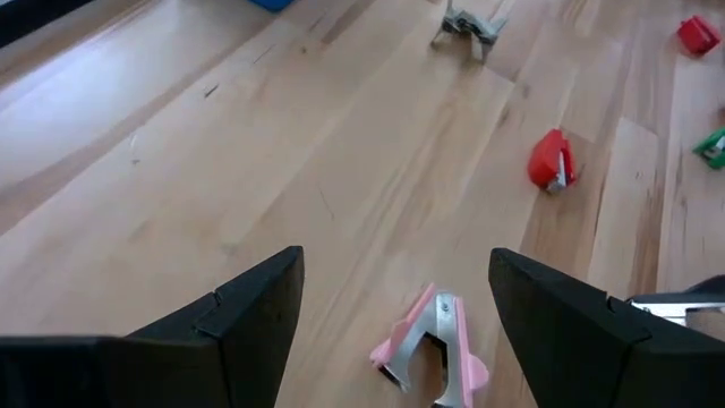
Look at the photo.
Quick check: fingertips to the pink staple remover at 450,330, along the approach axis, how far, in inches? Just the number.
1.9
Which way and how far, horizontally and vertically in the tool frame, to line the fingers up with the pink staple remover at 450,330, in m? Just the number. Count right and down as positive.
[0.031, 0.059]
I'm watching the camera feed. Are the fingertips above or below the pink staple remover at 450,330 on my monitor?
above
